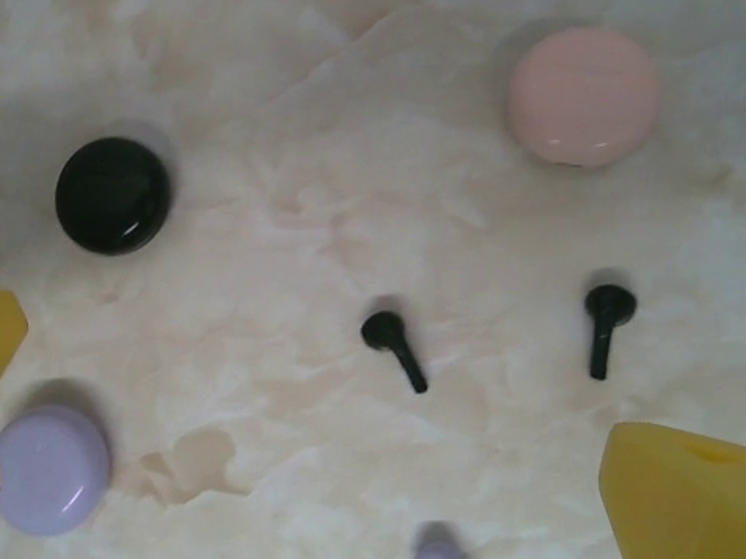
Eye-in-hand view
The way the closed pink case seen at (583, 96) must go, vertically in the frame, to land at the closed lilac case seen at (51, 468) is down.
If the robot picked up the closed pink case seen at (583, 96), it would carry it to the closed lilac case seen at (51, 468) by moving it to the left in the frame.
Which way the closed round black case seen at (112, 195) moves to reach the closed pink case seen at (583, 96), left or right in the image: right.
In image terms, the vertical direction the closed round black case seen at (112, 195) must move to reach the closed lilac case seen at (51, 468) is down.
